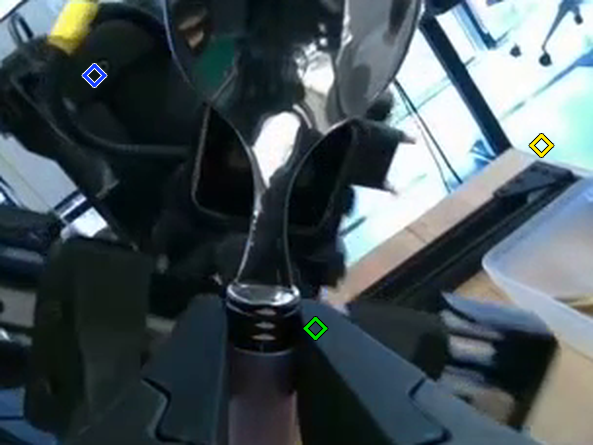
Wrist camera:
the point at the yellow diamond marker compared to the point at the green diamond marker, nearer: the point at the green diamond marker
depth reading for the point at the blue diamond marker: 23 cm
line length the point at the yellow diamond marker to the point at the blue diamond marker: 264 cm
